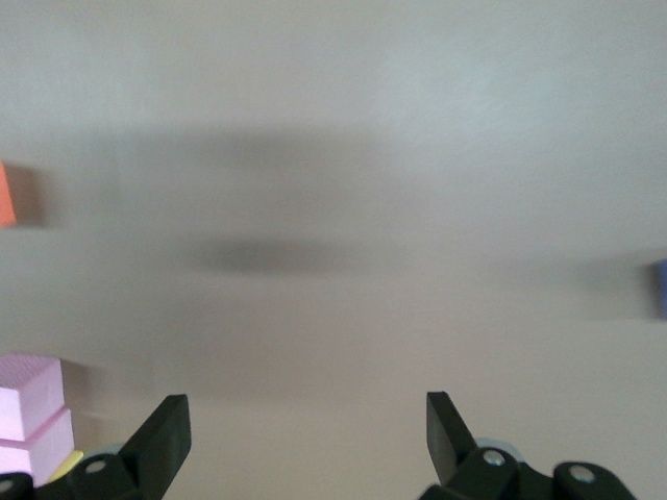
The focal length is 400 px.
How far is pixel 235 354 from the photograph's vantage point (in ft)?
1.429

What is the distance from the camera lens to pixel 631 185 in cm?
35.5

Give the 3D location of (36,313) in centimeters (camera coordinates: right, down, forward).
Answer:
(-32.8, 6.7, 43.7)

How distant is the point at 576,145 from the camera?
1.140 feet

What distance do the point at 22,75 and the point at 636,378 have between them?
66.3 centimetres

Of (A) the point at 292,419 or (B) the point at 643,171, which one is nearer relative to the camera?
(B) the point at 643,171

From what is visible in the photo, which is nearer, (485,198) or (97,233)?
(485,198)

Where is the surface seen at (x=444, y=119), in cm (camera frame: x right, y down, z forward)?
(9.4, -11.5, 34.9)

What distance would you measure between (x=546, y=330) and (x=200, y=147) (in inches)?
14.98

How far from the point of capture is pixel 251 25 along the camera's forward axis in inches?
13.25

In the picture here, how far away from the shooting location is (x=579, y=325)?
39.8cm

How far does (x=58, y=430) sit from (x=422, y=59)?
55.0 cm

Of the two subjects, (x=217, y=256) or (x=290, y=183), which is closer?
(x=290, y=183)

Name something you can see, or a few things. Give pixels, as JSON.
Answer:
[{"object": "purple block", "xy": [665, 288]}]

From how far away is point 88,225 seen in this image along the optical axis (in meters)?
0.402

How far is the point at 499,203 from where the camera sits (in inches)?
14.47

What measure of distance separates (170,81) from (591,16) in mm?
354

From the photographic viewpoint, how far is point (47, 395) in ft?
1.451
